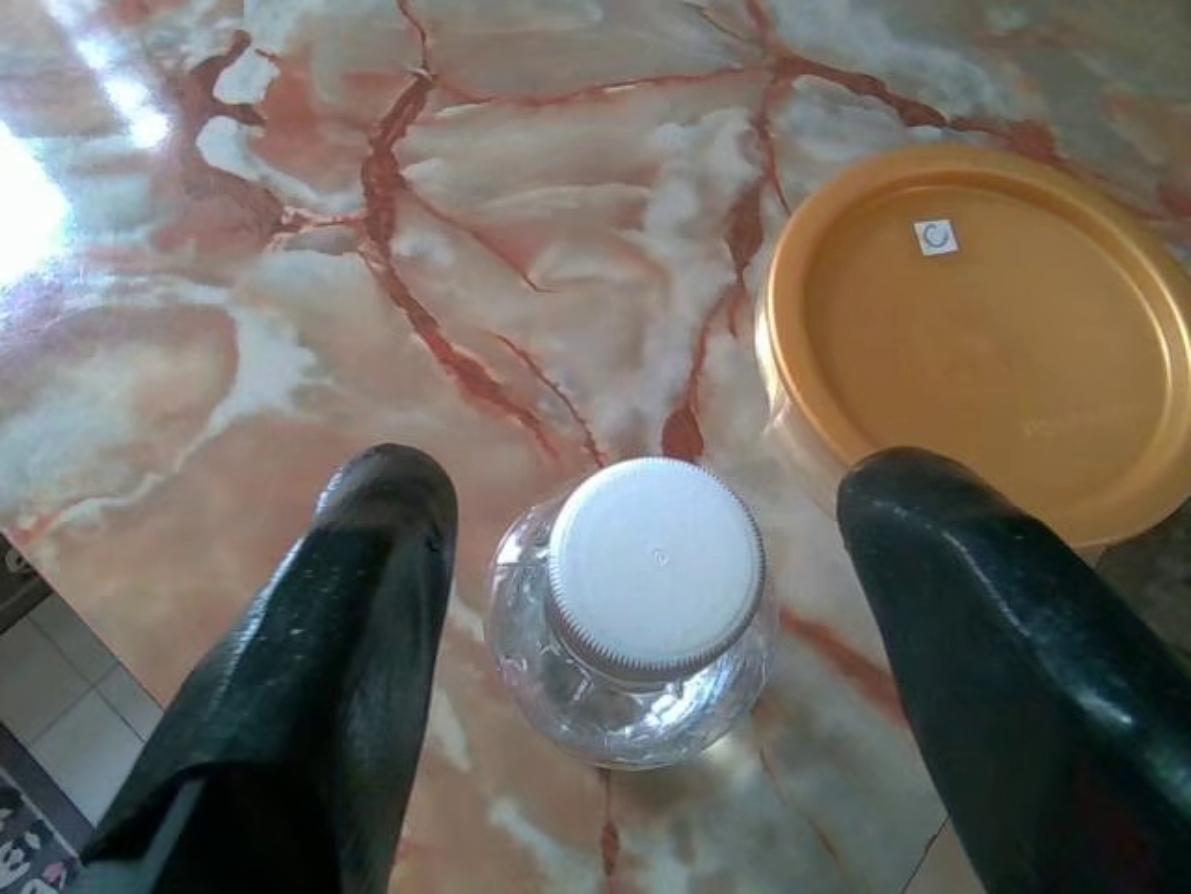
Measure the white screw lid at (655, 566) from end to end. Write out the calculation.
True size ≈ 2.9 cm
Edge pixels: (655, 459), (655, 680)
Size in the image = 680 − 459 = 221 px
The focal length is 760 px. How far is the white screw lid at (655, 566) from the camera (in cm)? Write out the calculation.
Distance = focal length × true size ÷ size in the image = 760 × 2.9 ÷ 221 = 10.0 cm
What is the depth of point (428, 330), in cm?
27.1
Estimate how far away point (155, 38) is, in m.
0.32
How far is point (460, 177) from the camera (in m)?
0.30
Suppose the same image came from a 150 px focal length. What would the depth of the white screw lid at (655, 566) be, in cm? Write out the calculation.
Distance = focal length × true size ÷ size in the image = 150 × 2.9 ÷ 221 = 2.0 cm
